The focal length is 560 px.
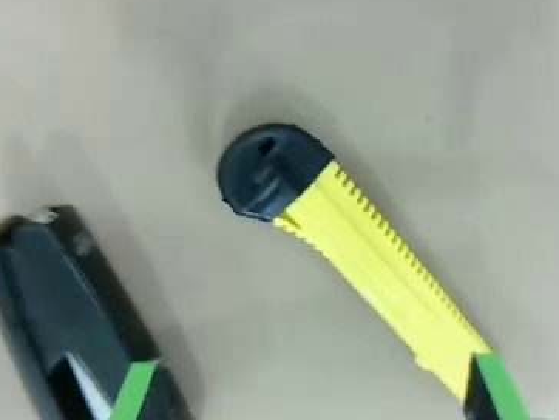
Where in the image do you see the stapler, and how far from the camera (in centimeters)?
(84, 340), 18.8 centimeters

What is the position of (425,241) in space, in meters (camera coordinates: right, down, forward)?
(0.054, 0.012, 0.203)

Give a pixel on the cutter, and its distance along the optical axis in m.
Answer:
(354, 254), 0.192 m

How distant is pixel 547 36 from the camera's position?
0.183 m

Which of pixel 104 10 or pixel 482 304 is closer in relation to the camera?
pixel 104 10

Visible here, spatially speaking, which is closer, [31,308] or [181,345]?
[31,308]

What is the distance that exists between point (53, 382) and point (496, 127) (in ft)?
0.622

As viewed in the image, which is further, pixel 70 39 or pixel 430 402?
pixel 430 402

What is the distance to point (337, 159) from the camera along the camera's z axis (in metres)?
0.197

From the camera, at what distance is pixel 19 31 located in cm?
18.9

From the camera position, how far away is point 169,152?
19.8cm

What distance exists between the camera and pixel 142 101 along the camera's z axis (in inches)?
7.65

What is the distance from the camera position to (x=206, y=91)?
0.632 ft

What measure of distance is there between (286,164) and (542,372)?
5.63 inches

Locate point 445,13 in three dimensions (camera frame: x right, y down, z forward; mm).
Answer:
(58, -69, 183)

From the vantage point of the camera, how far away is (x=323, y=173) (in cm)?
18.5

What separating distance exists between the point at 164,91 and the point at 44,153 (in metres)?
0.053

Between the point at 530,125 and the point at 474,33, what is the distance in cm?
4.0

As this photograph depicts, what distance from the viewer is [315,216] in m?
0.188
